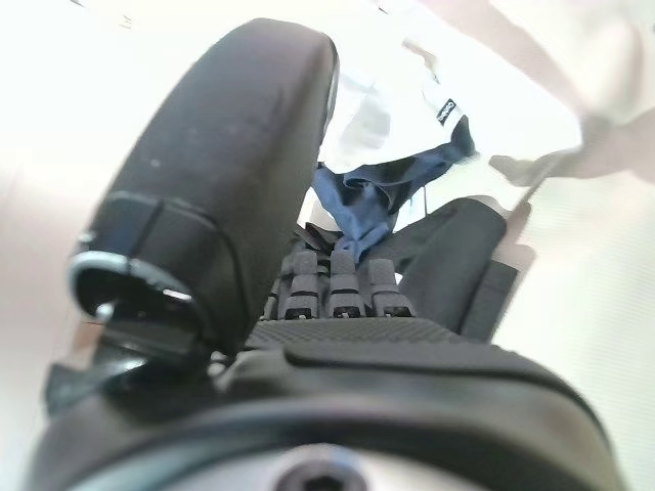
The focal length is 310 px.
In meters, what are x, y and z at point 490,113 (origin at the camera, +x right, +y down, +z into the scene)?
(0.198, -0.138, 0.327)

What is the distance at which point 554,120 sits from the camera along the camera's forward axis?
11.57 inches

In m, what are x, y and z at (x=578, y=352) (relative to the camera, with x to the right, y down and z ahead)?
(0.214, 0.085, 0.239)

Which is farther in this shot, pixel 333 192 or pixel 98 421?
pixel 333 192

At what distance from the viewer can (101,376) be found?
5.1 cm

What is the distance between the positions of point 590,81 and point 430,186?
169 mm

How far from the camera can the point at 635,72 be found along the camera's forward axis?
282 mm

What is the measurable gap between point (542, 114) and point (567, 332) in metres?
0.21

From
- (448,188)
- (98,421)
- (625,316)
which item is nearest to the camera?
(98,421)

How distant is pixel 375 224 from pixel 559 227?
176 mm

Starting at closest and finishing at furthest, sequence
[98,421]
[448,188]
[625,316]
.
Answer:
[98,421]
[625,316]
[448,188]

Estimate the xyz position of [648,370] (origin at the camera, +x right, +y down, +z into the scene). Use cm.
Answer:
(25.9, 9.6, 22.5)

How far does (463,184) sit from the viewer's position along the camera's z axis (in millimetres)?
327

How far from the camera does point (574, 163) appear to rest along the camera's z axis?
278 mm

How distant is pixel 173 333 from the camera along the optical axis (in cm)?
5.2

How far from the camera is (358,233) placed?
38.8 centimetres

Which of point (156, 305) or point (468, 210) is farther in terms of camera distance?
point (468, 210)

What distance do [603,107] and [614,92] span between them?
0.02 metres

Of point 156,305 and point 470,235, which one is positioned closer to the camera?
point 156,305

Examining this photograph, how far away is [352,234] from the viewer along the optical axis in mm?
397

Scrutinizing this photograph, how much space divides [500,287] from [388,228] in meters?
0.14

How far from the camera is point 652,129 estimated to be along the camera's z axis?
26.9 cm

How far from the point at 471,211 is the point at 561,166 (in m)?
0.09
